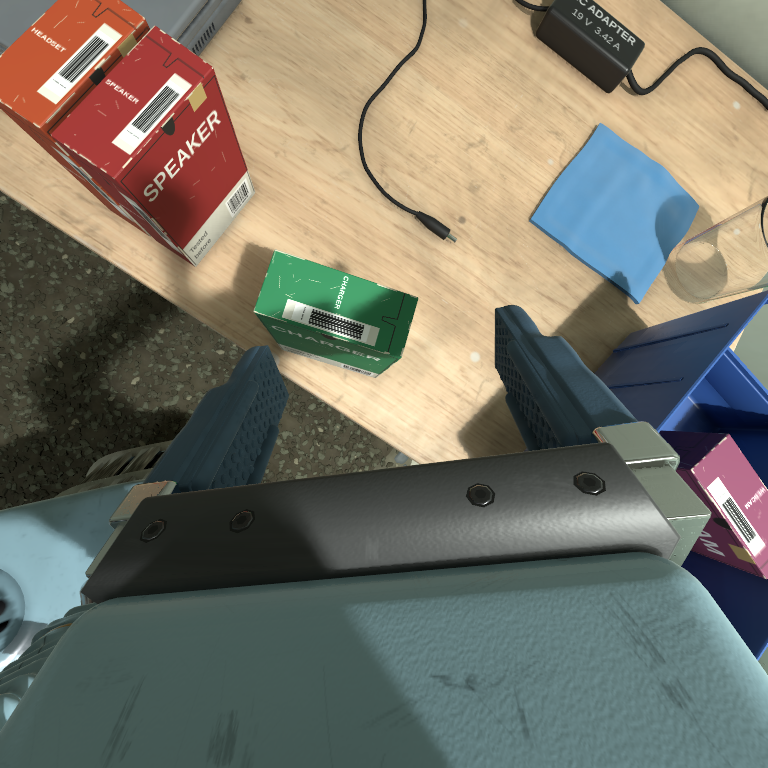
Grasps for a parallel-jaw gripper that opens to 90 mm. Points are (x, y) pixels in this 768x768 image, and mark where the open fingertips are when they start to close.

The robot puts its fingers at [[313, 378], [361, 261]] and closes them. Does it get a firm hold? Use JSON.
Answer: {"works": true}

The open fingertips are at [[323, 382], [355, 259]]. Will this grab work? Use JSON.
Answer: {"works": true}

